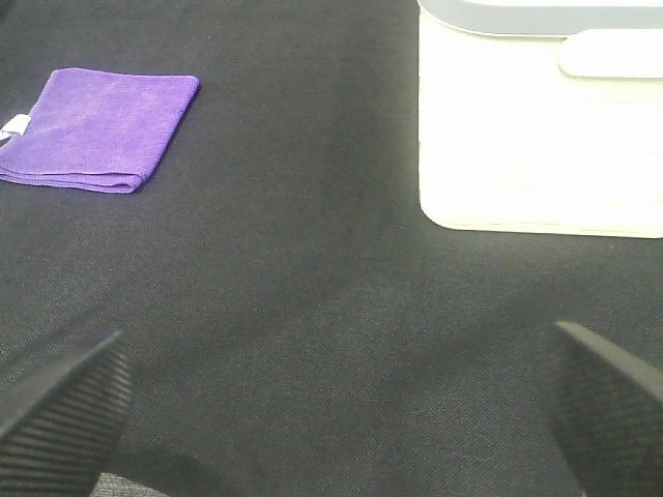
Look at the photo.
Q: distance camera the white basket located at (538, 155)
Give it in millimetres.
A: 352 mm
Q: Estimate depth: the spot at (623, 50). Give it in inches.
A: 11.1 in
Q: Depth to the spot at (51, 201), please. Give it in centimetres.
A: 48.2 cm
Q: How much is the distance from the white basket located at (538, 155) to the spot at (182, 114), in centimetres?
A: 36.2 cm
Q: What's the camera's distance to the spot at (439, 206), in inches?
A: 16.1 in
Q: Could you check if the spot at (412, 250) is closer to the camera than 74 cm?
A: yep
